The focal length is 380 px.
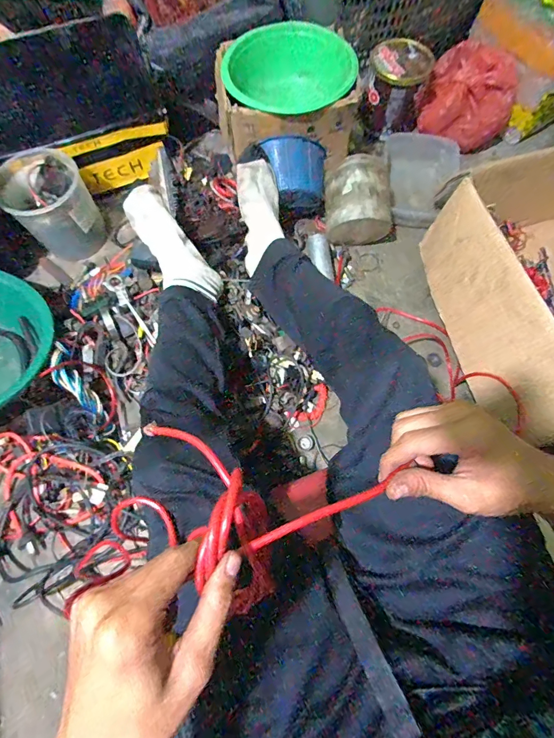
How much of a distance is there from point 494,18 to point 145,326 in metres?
1.06

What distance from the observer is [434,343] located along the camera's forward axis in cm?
77.4

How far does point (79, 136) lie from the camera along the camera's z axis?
0.81 meters

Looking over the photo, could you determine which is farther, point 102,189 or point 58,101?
point 102,189

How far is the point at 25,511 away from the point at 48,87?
82.7 cm

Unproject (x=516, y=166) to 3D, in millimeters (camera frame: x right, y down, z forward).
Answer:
(561, -473, 880)

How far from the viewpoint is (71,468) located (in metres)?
0.66

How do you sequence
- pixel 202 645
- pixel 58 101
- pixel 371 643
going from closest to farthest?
pixel 202 645 → pixel 371 643 → pixel 58 101

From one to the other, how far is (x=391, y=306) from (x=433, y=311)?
0.281 ft

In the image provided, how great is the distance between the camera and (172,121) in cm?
90.0

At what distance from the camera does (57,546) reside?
0.69 meters

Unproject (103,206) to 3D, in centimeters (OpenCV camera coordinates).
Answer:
(-42.3, -39.4, 91.6)

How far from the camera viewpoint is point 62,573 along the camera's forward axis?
68.2 centimetres

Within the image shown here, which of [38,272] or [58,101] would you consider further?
[38,272]

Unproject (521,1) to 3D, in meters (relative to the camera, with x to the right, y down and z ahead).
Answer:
(0.529, -0.795, 0.815)

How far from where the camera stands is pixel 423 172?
93.8 centimetres

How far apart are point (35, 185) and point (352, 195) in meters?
0.65

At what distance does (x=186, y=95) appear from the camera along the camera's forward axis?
2.929 feet

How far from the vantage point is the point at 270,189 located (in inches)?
29.23

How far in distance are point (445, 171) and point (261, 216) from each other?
0.54 metres

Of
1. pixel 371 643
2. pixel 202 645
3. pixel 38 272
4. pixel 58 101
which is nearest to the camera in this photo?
pixel 202 645

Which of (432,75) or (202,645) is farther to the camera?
(432,75)

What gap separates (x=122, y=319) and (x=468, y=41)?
1.07m
